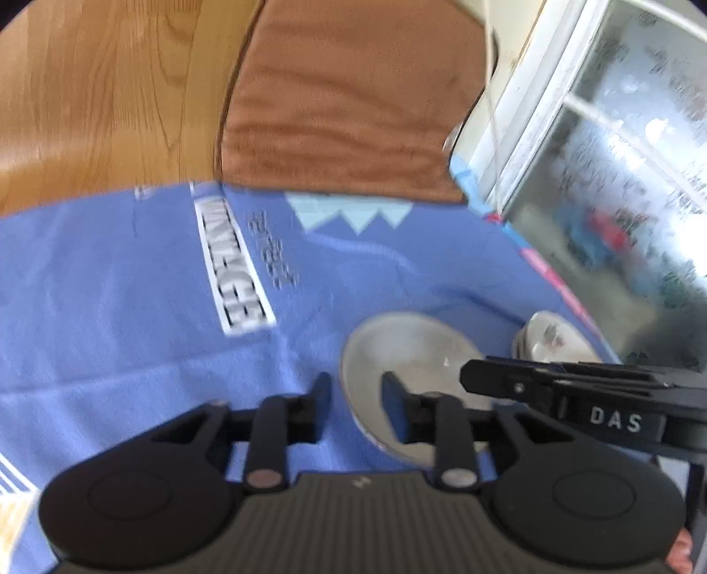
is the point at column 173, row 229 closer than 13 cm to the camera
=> No
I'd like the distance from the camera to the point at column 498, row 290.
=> ~30.4 cm
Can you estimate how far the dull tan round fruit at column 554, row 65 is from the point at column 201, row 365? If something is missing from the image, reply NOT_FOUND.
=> NOT_FOUND
